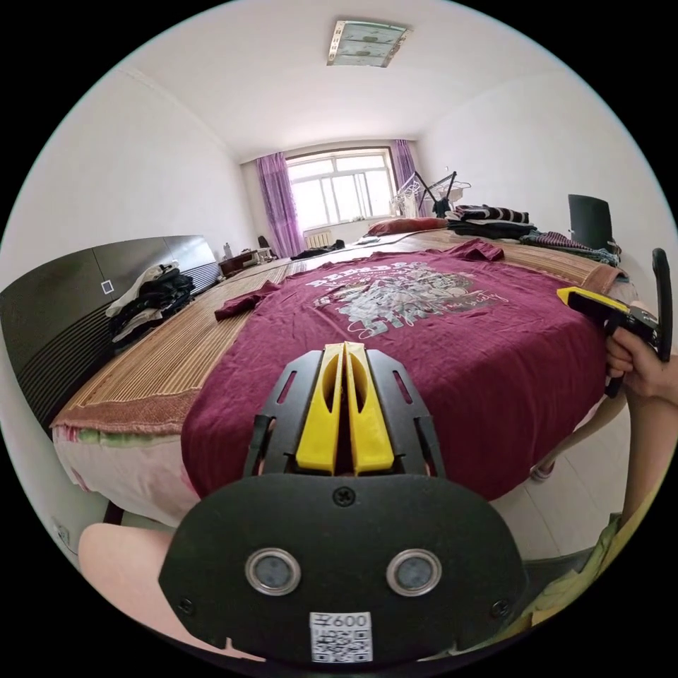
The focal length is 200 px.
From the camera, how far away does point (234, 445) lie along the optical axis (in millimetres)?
143

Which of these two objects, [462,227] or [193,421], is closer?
[193,421]

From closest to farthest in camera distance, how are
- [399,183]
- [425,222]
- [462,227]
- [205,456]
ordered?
[205,456]
[462,227]
[425,222]
[399,183]

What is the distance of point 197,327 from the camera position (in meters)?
0.48

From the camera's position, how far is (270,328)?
346 mm

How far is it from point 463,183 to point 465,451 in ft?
13.98

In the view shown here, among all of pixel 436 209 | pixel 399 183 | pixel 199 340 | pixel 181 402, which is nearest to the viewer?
pixel 181 402

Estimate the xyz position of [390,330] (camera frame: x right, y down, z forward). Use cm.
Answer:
(6.5, -1.8, 26.0)

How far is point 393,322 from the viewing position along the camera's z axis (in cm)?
27.6

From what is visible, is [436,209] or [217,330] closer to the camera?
[217,330]

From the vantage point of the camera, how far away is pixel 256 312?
43.1cm

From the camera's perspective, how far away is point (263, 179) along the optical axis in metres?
3.25

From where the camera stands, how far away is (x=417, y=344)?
219 mm

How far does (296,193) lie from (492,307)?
4952 mm

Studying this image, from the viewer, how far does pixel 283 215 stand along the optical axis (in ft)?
12.25

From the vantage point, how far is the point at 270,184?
3337 millimetres

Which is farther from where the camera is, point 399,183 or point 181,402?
point 399,183

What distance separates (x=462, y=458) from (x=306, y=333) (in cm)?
25.5

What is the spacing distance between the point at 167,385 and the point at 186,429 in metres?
0.15

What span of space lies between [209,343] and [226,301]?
0.40 meters

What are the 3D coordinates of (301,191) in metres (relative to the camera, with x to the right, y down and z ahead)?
(-0.929, -3.445, 3.669)

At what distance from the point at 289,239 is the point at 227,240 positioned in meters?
1.63

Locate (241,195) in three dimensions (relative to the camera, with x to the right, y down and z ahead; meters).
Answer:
(-2.117, -3.100, 3.153)
